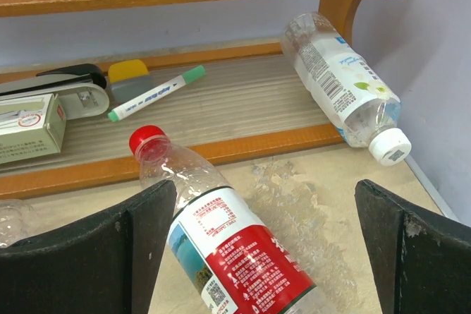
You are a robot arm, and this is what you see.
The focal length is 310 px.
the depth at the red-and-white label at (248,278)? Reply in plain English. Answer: In this image, the depth of the red-and-white label at (248,278) is roughly 17.6 centimetres.
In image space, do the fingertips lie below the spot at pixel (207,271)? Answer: No.
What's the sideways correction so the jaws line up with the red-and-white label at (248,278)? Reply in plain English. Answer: Taken left-right from the claw, the red-and-white label at (248,278) is located 1.0 centimetres left.
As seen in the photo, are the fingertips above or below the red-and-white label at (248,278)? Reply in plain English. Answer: In the photo, the fingertips are above the red-and-white label at (248,278).
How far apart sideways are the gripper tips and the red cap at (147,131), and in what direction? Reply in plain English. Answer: With respect to the gripper tips, the lateral displacement of the red cap at (147,131) is 10.2 centimetres left.
